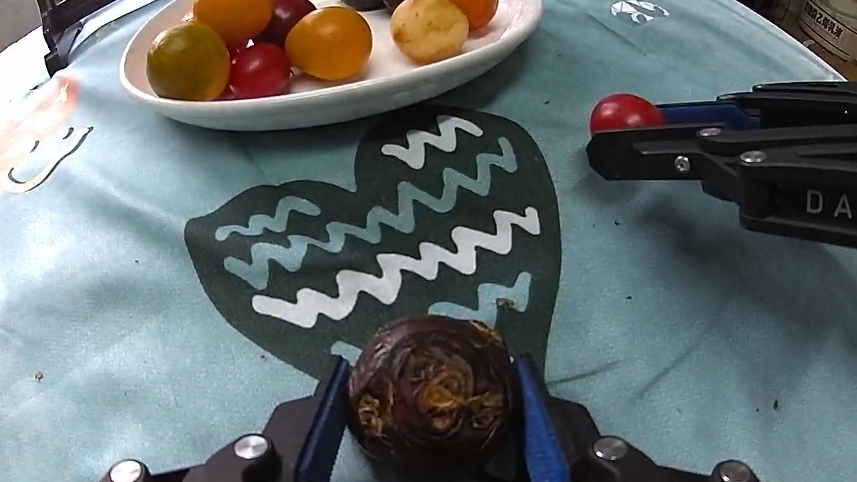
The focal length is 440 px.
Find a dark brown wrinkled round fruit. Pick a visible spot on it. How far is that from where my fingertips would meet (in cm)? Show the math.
Where the fingertips would meet: pixel (428, 367), depth ≈ 13.1 cm
Dark brown wrinkled round fruit: pixel (434, 400), depth ≈ 10.0 cm
Forward = object depth - fingertip depth = 10.0 - 13.1 = -3.1 cm
Right of the fingertips ≈ 0.2 cm
Down from the fingertips ≈ 0.0 cm
Distance = √(forward² + right² + down²) = √((-3.1)² + 0.2² + 0.0²) = 3.1 cm
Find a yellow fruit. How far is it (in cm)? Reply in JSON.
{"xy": [427, 26], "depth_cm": 18.9}
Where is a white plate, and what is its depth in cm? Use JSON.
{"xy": [391, 81], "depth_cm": 15.4}
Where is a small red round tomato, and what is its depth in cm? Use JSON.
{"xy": [619, 113], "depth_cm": 14.0}
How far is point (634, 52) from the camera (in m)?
0.24
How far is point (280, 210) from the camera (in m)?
0.16
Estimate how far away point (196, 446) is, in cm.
11.1
